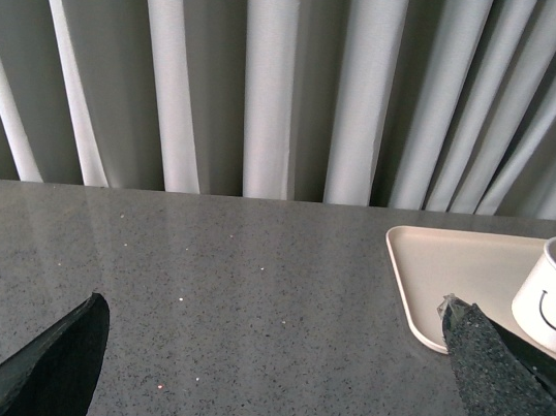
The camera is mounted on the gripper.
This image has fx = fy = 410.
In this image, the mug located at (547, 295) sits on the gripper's right.
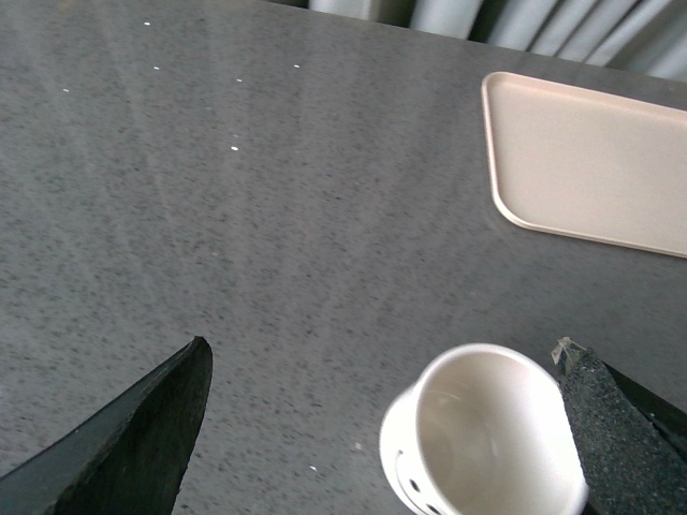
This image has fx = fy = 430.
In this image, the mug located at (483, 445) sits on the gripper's right.
